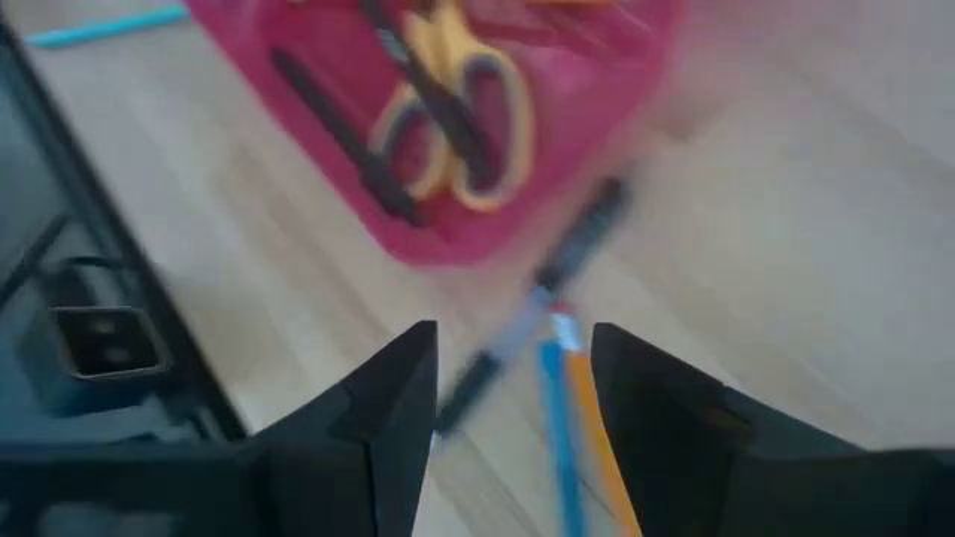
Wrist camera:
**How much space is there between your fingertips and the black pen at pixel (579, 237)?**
Approx. 96 mm.

